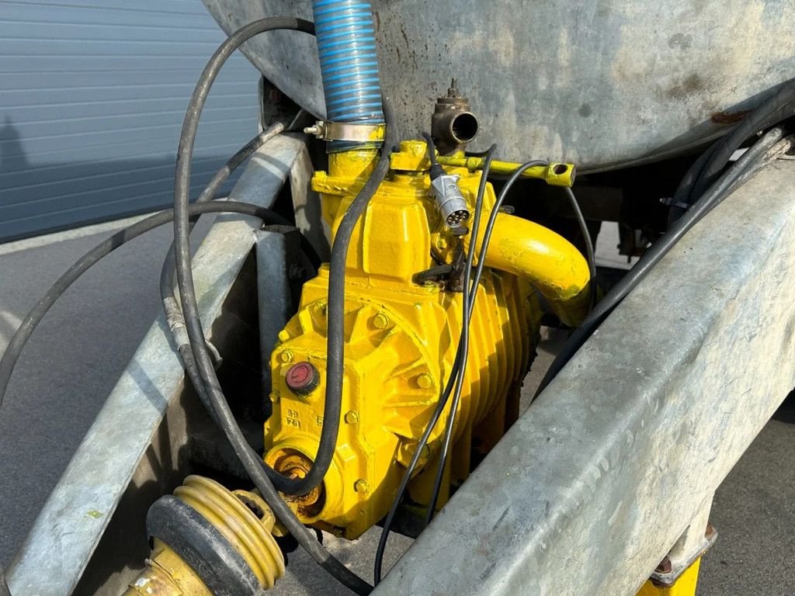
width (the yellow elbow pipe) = 0.08 m
